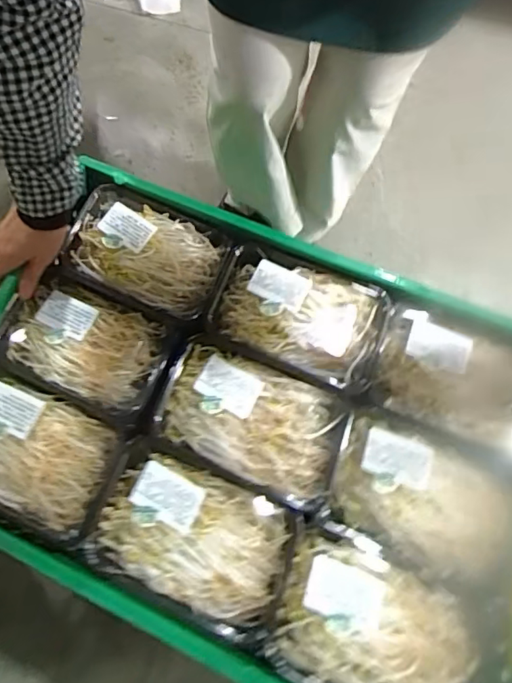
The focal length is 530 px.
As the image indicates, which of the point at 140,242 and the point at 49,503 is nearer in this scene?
the point at 49,503

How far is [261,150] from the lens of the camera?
2.180 ft

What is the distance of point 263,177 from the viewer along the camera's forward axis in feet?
2.329

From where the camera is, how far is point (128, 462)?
0.547 metres

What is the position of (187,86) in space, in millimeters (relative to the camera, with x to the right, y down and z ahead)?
(-161, -611, 1162)

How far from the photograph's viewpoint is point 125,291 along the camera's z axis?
58.6cm

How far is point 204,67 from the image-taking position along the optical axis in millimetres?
1183

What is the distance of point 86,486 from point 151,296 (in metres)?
0.205

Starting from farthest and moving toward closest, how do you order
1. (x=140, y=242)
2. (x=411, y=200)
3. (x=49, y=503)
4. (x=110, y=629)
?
(x=411, y=200)
(x=110, y=629)
(x=140, y=242)
(x=49, y=503)

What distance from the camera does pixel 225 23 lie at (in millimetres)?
514

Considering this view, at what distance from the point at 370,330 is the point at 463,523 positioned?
19.3cm

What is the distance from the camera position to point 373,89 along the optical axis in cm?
57.8

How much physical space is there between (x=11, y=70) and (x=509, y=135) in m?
1.093

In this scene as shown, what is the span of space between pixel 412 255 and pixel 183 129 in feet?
1.855

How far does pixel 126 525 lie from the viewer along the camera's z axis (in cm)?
53.4

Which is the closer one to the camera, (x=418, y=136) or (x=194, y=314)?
(x=194, y=314)

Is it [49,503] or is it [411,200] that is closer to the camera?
[49,503]

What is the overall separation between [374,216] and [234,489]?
73.4cm

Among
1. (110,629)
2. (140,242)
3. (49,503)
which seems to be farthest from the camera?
(110,629)

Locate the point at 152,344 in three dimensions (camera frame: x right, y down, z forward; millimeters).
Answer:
(-117, 0, 590)

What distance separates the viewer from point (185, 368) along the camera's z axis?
1.864 ft

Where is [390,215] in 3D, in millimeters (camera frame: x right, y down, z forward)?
(275, -268, 1101)

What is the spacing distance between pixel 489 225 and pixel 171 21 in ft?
2.999
